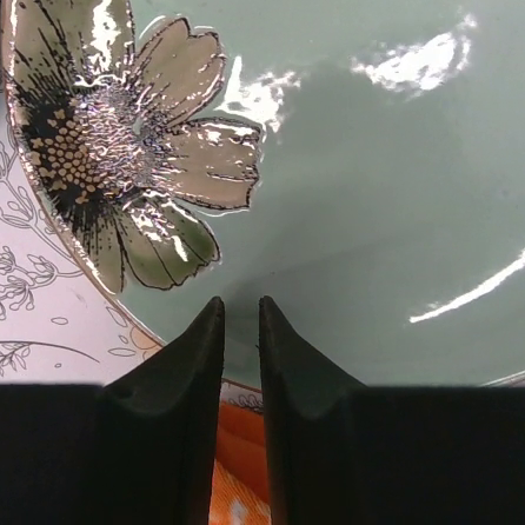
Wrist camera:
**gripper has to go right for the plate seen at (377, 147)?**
yes

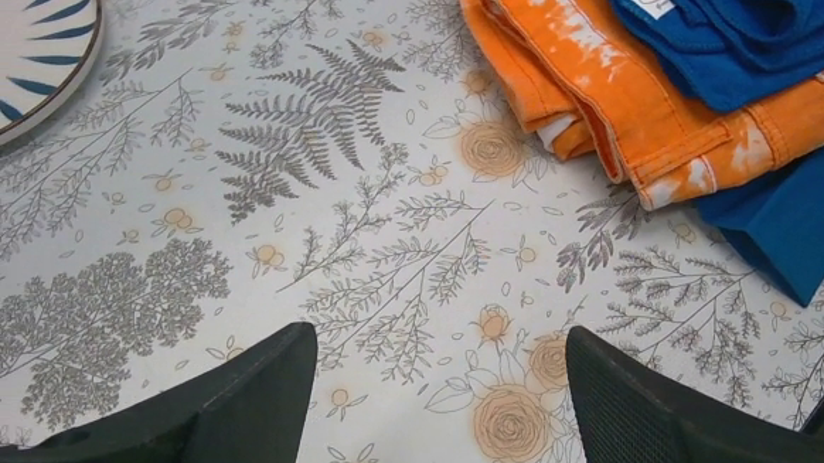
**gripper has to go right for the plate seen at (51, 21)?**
no

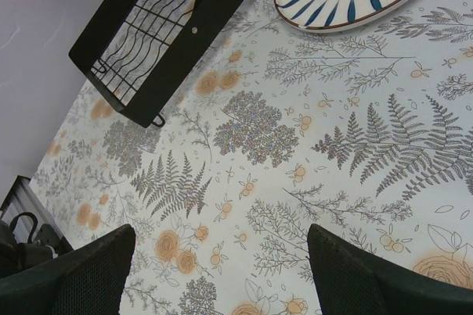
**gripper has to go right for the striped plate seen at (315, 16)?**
yes

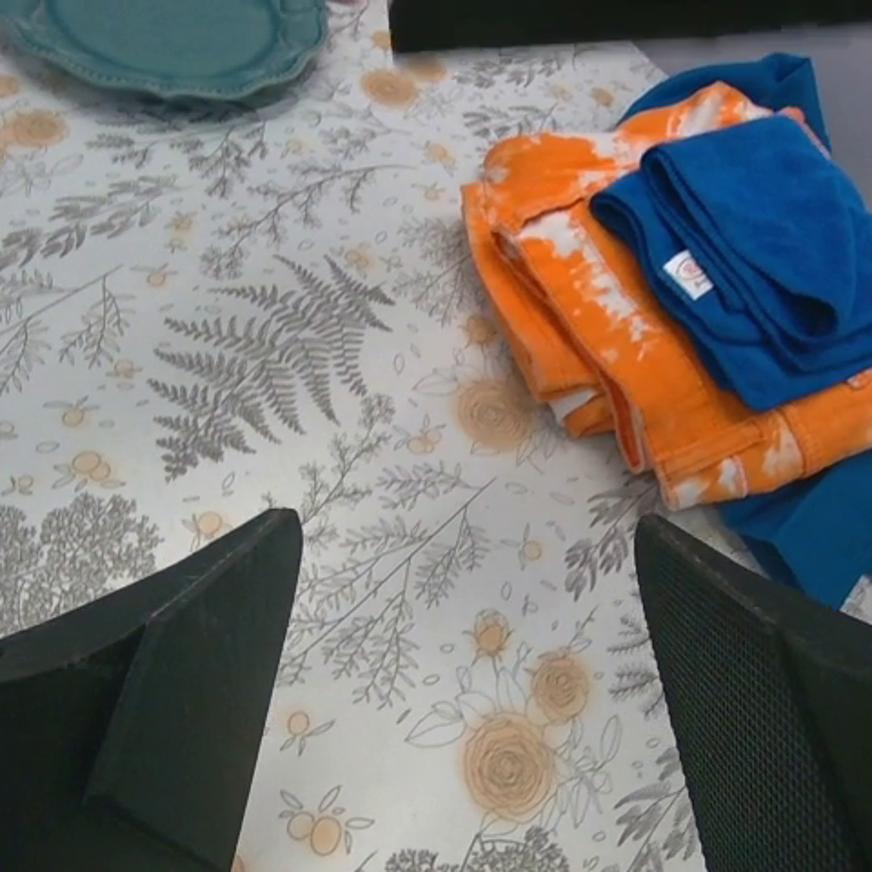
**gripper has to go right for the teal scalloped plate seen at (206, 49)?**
no

